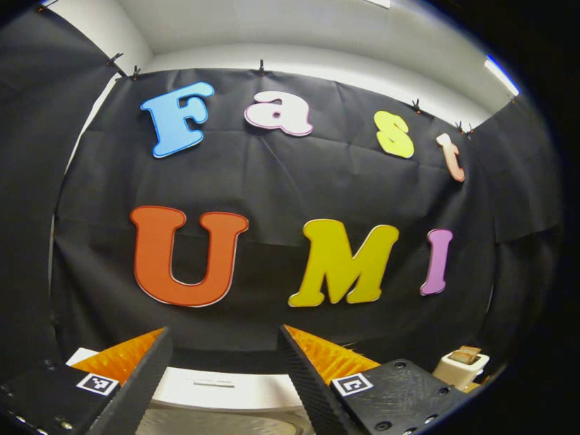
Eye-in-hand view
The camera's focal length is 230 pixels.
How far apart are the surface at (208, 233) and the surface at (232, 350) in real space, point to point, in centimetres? Roughly 36.8 centimetres.
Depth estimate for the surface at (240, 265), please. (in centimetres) Roughly 53.9 centimetres.
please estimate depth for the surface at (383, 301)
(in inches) Roughly 25.7 inches.
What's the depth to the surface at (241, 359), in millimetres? Roughly 492 millimetres.
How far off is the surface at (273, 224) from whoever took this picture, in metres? Roughly 0.578 metres.
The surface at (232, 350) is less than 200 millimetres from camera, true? No.
